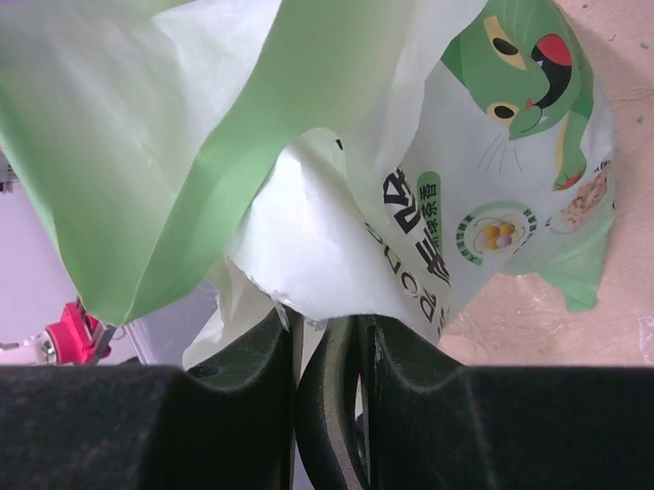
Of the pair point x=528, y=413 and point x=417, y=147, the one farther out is point x=417, y=147.
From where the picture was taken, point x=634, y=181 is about 25 cm away.
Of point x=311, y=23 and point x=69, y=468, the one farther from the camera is point x=311, y=23.
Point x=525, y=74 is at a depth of 16 cm.
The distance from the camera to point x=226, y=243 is 11 cm.
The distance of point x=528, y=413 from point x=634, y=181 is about 28 cm.
